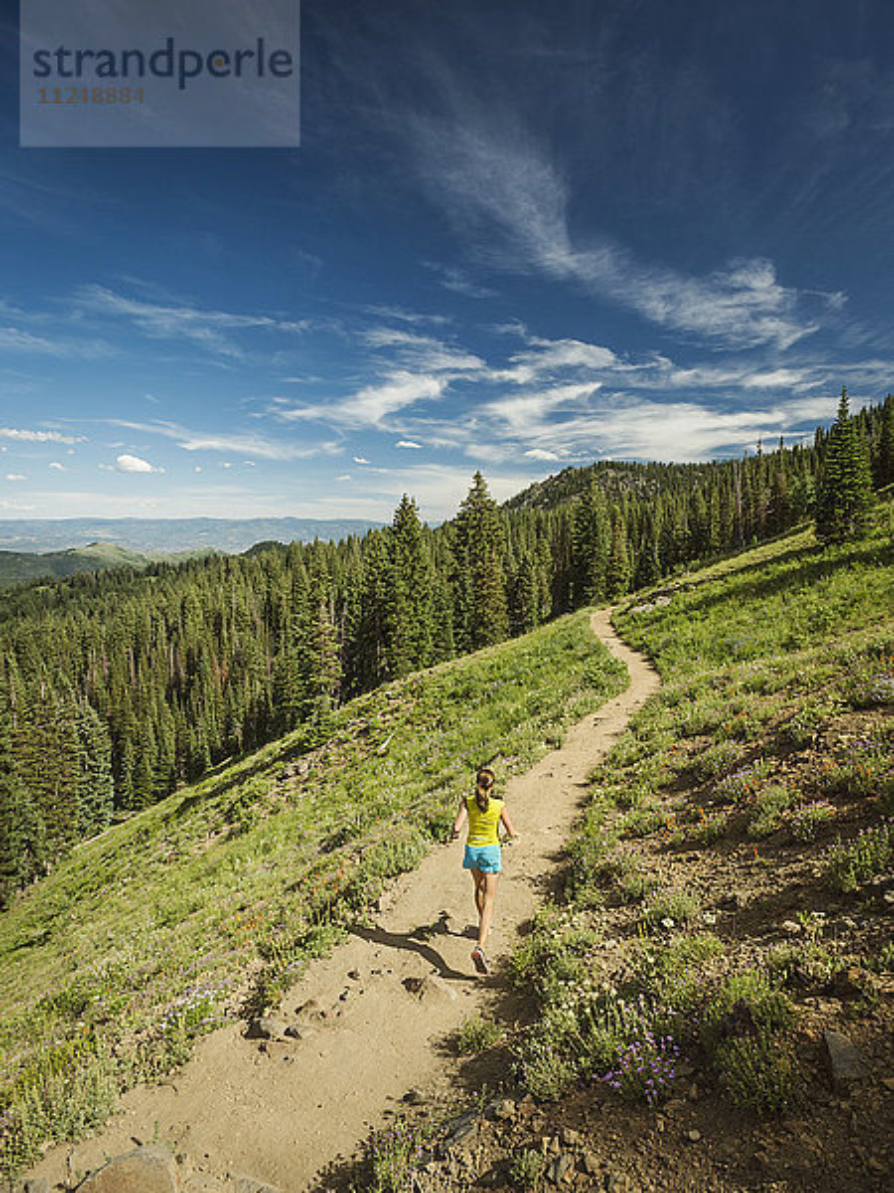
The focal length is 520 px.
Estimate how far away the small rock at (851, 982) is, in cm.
442.6
